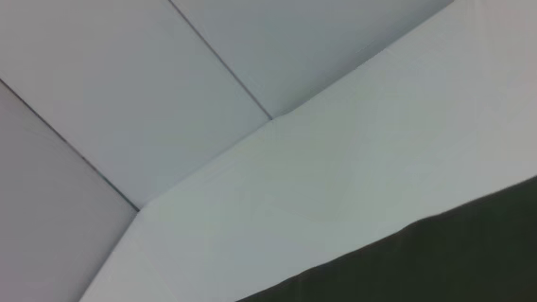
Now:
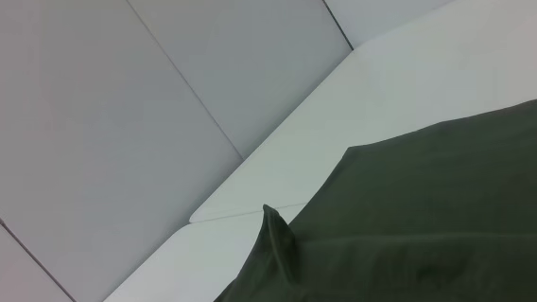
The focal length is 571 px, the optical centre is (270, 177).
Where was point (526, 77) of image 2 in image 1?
[287, 244]
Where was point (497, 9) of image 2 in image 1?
[257, 164]
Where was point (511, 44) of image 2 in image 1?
[271, 205]
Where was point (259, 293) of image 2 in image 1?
out of view
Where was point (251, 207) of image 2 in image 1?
out of view
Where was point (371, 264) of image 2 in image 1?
out of view
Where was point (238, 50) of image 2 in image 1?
[9, 245]
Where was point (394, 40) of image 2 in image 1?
[176, 197]
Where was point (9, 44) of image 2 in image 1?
out of view
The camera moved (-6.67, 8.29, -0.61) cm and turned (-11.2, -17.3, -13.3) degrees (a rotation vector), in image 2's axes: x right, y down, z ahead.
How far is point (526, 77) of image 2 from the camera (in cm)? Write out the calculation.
Same point in image 1: (287, 244)
Lens distortion: small
Without the rotation = (287, 244) rotated by (11.2, 17.3, 13.3) degrees = (461, 156)
Shift in y = 156 - 77 = 79 px
Pixels from centre = 156 - 177 = -21 px
Depth = (focal length * move down - pixels from centre * move ahead) / shift = (571 * 8.29 - (-21) * (-0.61)) / 79 = (4733.59 - 12.81) / 79 = 4720.78 / 79 = 59.8 cm
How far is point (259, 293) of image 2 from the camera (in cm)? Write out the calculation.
Same point in image 1: out of view, so can't triangulate
Estimated depth ≈ 55.8 cm
